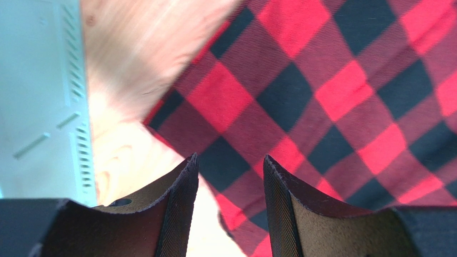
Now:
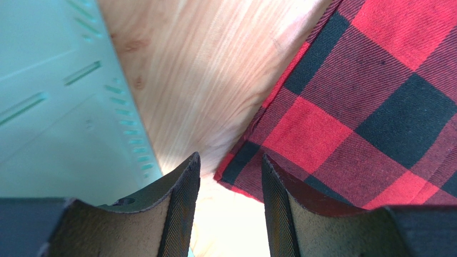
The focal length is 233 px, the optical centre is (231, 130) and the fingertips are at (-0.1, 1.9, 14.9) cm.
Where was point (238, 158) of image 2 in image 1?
[165, 108]
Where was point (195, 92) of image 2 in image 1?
[137, 41]
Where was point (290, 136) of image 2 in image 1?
[209, 96]
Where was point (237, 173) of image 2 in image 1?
[161, 121]
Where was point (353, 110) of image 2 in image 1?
[255, 82]
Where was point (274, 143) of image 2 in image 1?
[196, 99]
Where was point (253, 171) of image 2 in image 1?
[175, 122]
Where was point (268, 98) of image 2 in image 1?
[196, 58]
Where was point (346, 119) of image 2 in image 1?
[250, 88]
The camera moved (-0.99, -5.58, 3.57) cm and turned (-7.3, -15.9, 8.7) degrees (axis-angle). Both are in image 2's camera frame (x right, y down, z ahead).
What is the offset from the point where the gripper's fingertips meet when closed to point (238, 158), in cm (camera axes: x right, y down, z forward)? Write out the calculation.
Same point in image 1: (165, 108)
Lens distortion: small
Without the rotation = (165, 108) rotated by (7.3, 15.9, -8.7) degrees = (226, 84)
Shift in y = 84 - 158 = -74 px
Pixels from centre = 84 - 130 = -46 px
Depth = (focal length · move down - pixels from centre · move ahead) / shift = (233 · (-5.58) - (-46) · 3.57) / (-74) = (-1300.14 - (-164.22)) / (-74) = -1135.92 / (-74) = 15.4 cm
Right of the camera = (x - centre x) · depth / focal length = (238 - 231) · 15.4 / 233 = 0.5 cm
Down from the camera = (y - centre y) · depth / focal length = (158 - 130) · 15.4 / 233 = 1.9 cm
From the fingertips = (right, down, depth) - fingertips = (0.5, 1.9, 15.4) - (-0.1, 1.9, 14.9) = (0.6, 0.0, 0.5) cm
Between the fingers? yes
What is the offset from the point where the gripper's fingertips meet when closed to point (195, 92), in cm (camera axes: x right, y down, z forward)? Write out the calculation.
Same point in image 1: (137, 41)
Lens distortion: small
Without the rotation = (137, 41) rotated by (7.3, 15.9, -8.7) degrees = (189, 24)
Shift in y = 24 - 92 = -68 px
Pixels from centre = 24 - 130 = -106 px
Depth = (focal length · move down - pixels from centre · move ahead) / shift = (233 · (-5.58) - (-106) · 3.57) / (-68) = (-1300.14 - (-378.42)) / (-68) = -921.72 / (-68) = 13.6 cm
Right of the camera = (x - centre x) · depth / focal length = (195 - 231) · 13.6 / 233 = -2.1 cm
Down from the camera = (y - centre y) · depth / focal length = (92 - 130) · 13.6 / 233 = -2.2 cm
From the fingertips = (right, down, depth) - fingertips = (-2.1, -2.2, 13.6) - (-0.1, 1.9, 14.9) = (-2.0, -4.1, -1.3) cm
Between the fingers? no
